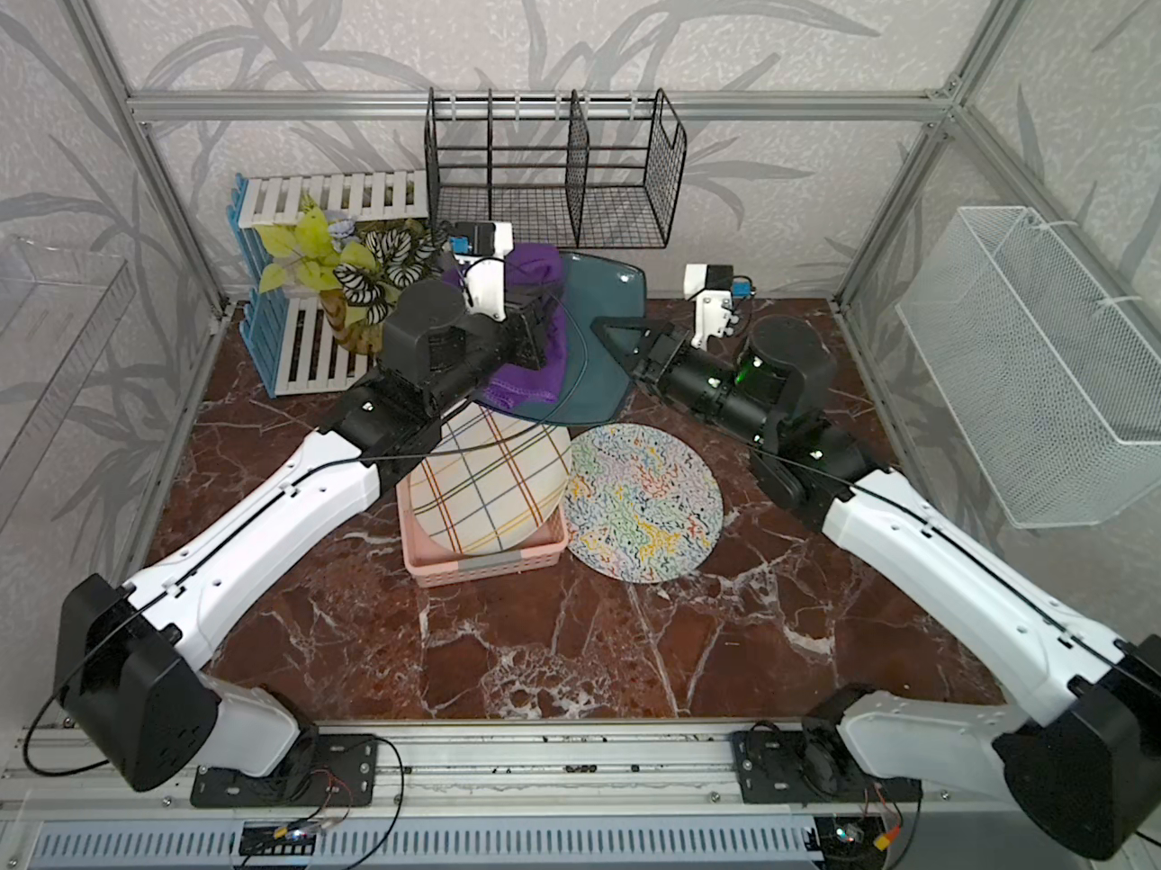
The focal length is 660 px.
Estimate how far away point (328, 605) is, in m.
0.873
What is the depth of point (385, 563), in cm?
90.8
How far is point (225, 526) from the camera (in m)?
0.465
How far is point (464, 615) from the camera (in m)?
0.864
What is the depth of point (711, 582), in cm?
89.4
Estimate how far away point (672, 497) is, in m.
0.968
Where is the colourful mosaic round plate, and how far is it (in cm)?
(644, 505), 95.9 cm
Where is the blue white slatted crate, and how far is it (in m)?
(283, 335), 1.152 m
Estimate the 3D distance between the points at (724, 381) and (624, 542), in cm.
39.9
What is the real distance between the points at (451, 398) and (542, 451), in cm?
38.4
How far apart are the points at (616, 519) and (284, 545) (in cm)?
58.0
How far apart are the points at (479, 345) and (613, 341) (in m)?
0.159
